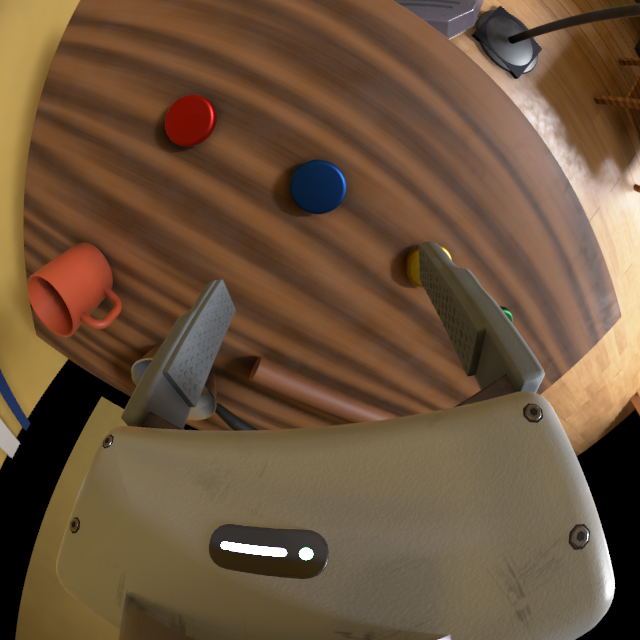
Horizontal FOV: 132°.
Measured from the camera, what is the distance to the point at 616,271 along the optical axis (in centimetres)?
109.3

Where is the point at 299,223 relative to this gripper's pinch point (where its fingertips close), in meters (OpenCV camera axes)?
(-0.020, -0.071, 0.114)

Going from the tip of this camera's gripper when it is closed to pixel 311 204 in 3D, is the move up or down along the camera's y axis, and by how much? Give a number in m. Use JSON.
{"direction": "up", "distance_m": 0.083}

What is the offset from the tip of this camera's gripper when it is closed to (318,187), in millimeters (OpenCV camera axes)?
(-1, -95, 83)

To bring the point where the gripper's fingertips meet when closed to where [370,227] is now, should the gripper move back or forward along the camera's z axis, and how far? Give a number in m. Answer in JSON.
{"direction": "forward", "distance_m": 0.114}

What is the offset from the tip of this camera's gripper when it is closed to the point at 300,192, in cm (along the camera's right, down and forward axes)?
(-1.8, -9.2, 8.7)

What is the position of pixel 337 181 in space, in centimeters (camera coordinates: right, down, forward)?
(1.5, -12.2, 22.4)

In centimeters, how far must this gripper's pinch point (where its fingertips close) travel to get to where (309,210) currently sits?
12.5

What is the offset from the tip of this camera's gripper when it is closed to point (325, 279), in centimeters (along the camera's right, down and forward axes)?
(0.6, -2.1, 15.0)

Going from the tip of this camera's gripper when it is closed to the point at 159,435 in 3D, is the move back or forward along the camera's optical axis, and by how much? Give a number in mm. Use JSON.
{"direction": "back", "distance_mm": 92}

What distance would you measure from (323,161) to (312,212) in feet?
0.16

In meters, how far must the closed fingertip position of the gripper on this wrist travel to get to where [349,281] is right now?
0.15

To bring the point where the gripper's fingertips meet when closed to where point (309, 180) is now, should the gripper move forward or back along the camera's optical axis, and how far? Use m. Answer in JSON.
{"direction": "forward", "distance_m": 0.080}

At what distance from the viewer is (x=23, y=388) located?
515mm

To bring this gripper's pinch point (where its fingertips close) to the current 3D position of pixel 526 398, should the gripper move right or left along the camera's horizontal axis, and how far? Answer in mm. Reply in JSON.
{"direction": "right", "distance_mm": 39}

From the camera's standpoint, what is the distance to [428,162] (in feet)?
0.71

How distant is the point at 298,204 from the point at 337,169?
48 mm

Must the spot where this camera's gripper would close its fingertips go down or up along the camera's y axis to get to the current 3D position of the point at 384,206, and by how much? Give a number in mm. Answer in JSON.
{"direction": "up", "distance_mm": 86}

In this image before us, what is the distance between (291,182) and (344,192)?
0.05 m

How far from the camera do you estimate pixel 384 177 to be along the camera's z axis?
228mm
